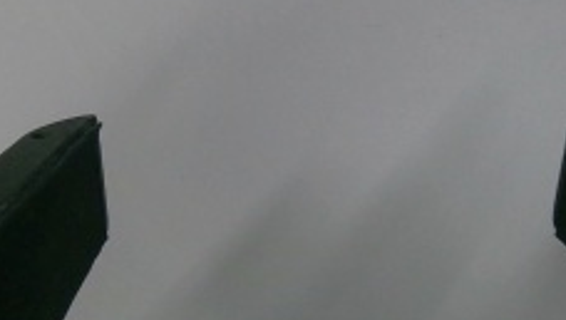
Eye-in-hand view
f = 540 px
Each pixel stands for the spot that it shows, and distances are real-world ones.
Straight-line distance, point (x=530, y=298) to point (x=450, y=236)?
approx. 2.1 cm
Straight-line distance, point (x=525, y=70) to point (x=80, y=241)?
approx. 11.5 cm
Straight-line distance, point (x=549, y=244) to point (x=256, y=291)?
approx. 6.9 cm
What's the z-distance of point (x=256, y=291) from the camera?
approx. 13.4 cm
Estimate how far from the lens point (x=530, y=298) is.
approx. 12.2 cm
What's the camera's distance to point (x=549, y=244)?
approx. 12.5 cm
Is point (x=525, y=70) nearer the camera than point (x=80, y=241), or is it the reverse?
point (x=80, y=241)
